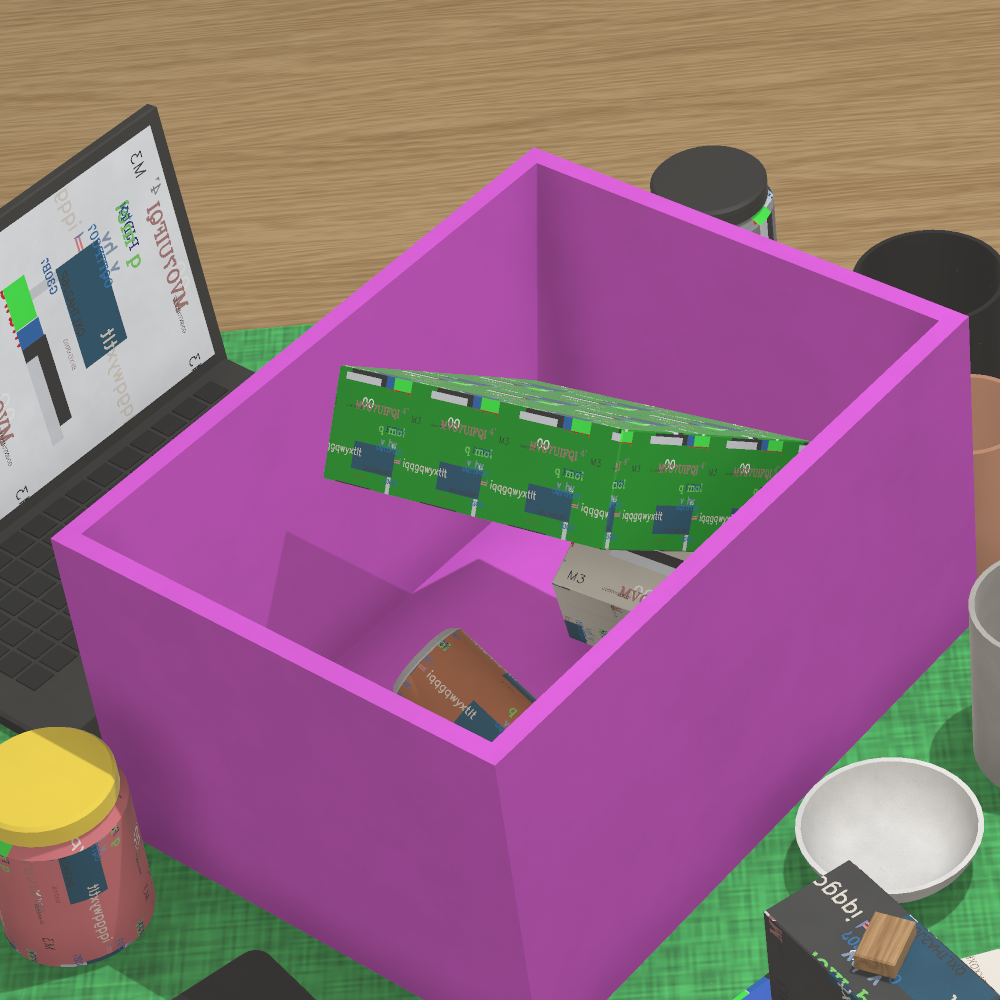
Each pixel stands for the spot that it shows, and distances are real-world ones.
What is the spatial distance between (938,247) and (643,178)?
175.5cm

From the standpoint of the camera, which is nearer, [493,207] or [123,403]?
[493,207]

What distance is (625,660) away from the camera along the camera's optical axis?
1767mm

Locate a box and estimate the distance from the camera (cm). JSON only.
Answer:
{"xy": [548, 457], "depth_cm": 183.1}

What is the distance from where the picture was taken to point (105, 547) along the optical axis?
1856 mm

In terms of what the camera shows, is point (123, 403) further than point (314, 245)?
No

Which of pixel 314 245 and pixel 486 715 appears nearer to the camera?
pixel 486 715

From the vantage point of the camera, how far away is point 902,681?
201.7 centimetres

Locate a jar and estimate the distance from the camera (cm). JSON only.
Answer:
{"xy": [69, 850], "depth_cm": 187.6}

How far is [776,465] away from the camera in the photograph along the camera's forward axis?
189.9 cm

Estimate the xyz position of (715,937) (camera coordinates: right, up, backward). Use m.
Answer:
(0.114, -0.231, -1.903)

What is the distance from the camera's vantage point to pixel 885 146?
3900mm

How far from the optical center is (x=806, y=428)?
2.05 meters

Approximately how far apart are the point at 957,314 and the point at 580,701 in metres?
0.33

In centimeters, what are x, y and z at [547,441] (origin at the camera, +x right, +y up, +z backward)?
(2.4, 3.0, -183.2)

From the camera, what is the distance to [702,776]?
187.2cm

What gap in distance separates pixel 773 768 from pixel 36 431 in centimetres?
53.6

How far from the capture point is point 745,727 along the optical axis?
189.0 cm

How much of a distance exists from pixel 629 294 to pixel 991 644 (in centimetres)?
32.8
